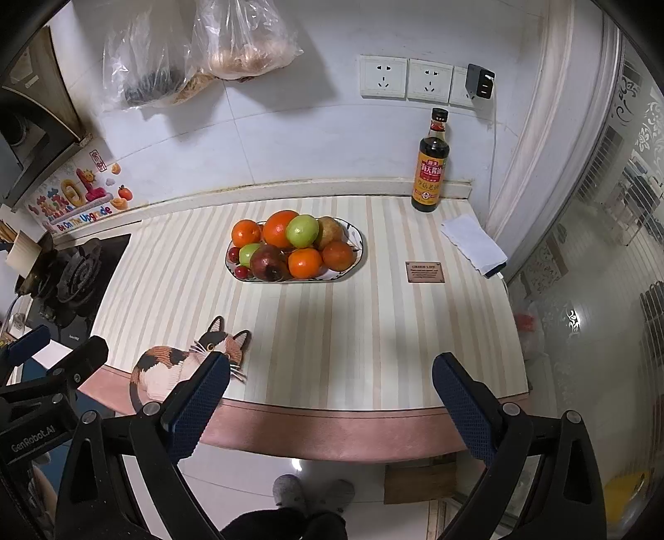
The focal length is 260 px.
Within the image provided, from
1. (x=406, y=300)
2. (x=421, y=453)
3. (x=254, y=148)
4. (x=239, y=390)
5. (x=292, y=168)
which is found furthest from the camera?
(x=292, y=168)

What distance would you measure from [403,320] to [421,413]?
16.1cm

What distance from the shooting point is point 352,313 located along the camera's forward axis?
1.445 ft

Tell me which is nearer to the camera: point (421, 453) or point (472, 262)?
point (421, 453)

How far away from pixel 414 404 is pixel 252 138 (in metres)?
0.601

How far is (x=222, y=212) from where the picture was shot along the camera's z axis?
61.5 cm

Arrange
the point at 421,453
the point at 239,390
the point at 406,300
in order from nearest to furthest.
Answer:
1. the point at 421,453
2. the point at 239,390
3. the point at 406,300

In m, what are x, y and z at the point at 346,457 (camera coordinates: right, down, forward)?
(0.025, 0.259, 0.315)

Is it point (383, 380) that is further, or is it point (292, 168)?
point (292, 168)

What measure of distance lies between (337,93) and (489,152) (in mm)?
375

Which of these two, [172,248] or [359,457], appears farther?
[172,248]

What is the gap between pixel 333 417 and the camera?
349mm

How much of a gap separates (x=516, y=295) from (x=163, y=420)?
2.491 feet

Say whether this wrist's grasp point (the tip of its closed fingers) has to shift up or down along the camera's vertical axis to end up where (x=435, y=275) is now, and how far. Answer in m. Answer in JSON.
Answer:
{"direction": "up", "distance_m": 0.049}

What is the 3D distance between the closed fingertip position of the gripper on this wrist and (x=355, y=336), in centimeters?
29.6

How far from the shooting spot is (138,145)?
447mm

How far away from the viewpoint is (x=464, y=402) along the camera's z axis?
0.258 ft

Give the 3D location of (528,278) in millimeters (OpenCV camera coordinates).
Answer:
(504, -9, 511)

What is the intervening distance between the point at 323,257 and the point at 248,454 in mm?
1024

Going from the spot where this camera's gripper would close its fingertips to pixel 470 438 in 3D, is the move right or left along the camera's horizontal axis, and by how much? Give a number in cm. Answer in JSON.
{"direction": "right", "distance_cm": 4.9}

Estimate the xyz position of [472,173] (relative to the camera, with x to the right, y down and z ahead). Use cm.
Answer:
(35.3, -27.0, 52.7)

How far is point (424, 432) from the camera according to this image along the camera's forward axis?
1.056 ft

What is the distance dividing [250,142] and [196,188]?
0.221m

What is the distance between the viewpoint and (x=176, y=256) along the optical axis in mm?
549

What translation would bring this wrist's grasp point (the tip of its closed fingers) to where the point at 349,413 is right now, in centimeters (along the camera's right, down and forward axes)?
(2.8, 16.2, 22.1)

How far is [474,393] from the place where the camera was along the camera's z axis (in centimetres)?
7.6

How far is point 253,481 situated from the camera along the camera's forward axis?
0.862 metres
